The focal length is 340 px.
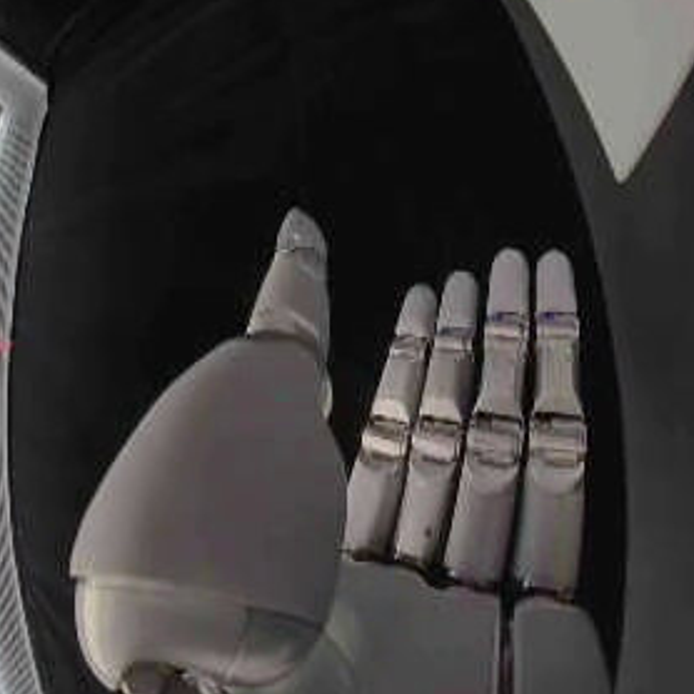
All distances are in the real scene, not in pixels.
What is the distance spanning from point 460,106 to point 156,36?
3.888 ft

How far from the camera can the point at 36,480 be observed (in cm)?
80.2

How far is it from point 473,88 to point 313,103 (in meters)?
0.39

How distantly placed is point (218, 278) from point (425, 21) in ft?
2.52

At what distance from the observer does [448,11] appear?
2.399ft

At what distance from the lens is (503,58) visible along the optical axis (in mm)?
682

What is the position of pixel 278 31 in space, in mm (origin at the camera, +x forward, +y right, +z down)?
(844, -191, -763)

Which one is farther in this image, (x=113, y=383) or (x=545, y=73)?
(x=113, y=383)

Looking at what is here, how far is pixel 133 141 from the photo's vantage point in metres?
0.92

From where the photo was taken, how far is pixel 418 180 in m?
0.69

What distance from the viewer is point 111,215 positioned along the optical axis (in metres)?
0.88

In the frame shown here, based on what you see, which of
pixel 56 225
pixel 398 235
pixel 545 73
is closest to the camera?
pixel 545 73

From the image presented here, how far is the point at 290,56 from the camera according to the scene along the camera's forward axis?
815mm

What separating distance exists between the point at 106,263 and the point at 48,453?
0.53 metres

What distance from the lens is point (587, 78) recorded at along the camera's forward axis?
0.19m

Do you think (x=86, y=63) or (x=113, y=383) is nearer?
(x=113, y=383)

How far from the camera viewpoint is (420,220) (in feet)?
2.20

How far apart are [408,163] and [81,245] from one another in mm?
1035

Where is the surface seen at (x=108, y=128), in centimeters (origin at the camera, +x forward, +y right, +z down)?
(96.7, -86.5, -66.2)

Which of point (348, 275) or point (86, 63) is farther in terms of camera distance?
point (86, 63)

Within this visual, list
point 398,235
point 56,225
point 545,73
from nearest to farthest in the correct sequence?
point 545,73
point 398,235
point 56,225

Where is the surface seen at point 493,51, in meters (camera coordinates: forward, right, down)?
(0.690, 0.373, -0.591)

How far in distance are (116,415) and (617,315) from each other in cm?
100.9
